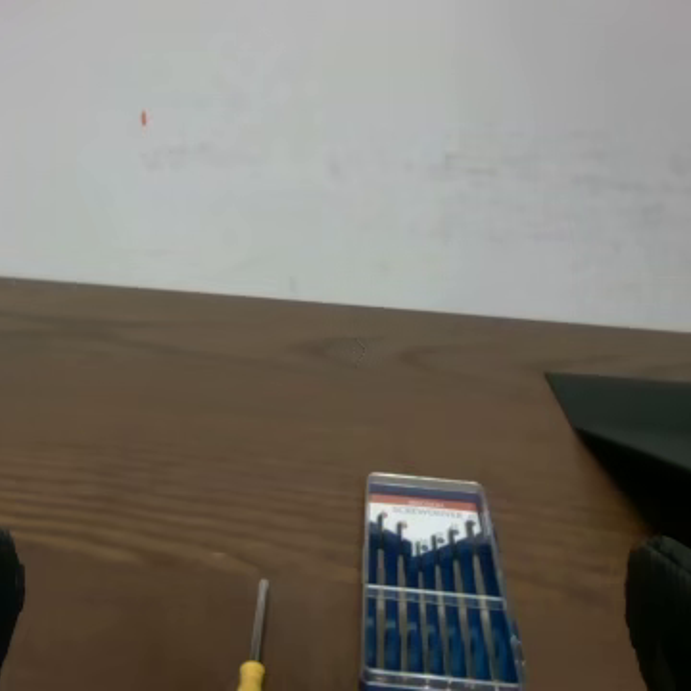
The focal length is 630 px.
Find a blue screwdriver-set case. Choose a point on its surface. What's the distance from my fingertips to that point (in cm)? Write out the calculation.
Where the fingertips would meet: pixel (321, 567), depth ≈ 9.5 cm
Blue screwdriver-set case: pixel (440, 634), depth ≈ 28.0 cm
Forward = object depth - fingertip depth = 28.0 - 9.5 = 18.5 cm
Right of the fingertips ≈ 5.2 cm
Down from the fingertips ≈ 9.6 cm
Straight-line distance = √(forward² + right² + down²) = √(18.5² + 5.2² + 9.6²) = 21.5 cm
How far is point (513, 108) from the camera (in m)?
0.534
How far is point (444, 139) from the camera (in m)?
0.550
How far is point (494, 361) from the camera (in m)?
0.543
